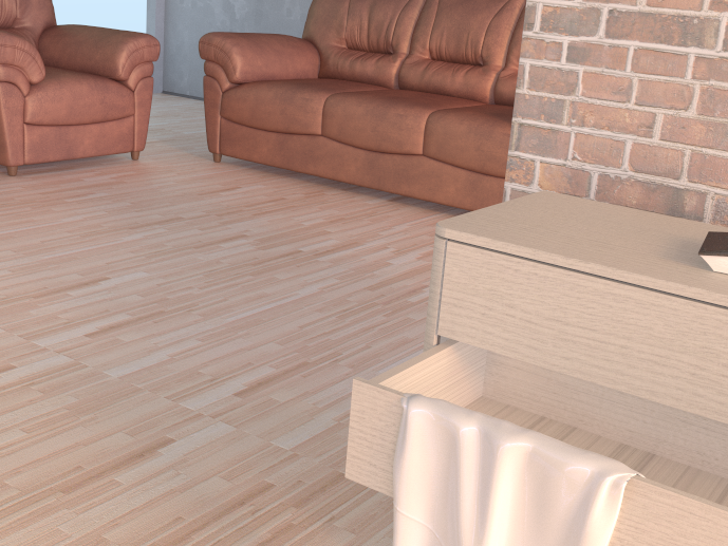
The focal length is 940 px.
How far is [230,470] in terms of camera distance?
6.08 feet

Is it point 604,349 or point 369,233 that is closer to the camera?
point 604,349

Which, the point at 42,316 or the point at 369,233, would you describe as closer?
the point at 42,316

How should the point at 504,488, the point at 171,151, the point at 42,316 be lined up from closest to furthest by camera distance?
the point at 504,488 → the point at 42,316 → the point at 171,151

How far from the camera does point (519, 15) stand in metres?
4.55

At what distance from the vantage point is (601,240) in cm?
133

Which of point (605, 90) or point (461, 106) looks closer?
point (605, 90)

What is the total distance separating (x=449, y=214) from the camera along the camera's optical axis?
4123mm

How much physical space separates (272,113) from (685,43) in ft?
10.4

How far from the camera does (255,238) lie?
350 cm

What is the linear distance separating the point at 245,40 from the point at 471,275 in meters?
3.67

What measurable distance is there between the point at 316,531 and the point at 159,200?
253cm

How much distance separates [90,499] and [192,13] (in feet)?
19.3

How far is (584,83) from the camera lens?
1631mm

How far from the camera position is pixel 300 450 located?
1952 mm

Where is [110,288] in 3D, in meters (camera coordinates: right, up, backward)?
(-0.76, -0.05, -2.83)

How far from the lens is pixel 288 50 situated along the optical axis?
16.2 ft

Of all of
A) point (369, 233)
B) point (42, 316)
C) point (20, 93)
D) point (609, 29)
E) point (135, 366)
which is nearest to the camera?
point (609, 29)

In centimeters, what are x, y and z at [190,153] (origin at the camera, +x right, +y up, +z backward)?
(-92, 64, -502)

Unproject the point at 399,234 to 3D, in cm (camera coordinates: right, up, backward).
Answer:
(14, 15, -372)

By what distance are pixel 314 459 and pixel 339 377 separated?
427mm

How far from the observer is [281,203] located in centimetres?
408

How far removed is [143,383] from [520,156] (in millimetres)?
1045
